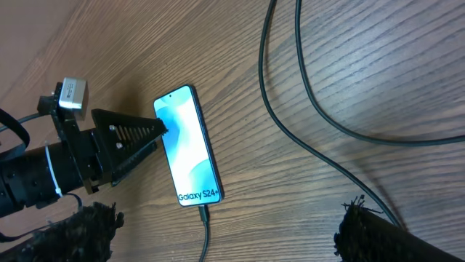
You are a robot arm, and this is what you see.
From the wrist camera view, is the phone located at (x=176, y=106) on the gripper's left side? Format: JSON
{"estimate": true}
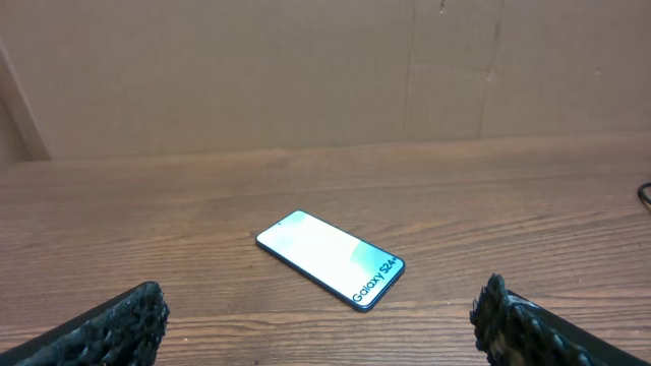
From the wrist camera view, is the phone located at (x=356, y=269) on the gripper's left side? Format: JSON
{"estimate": false}
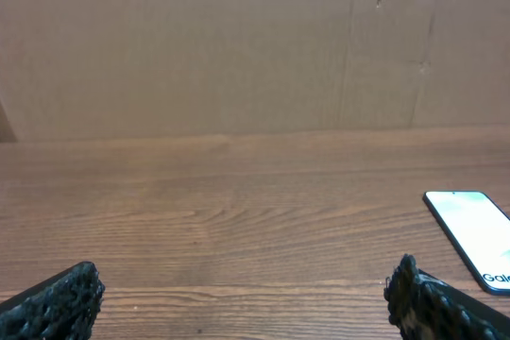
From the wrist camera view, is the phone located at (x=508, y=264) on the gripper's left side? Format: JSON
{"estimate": false}
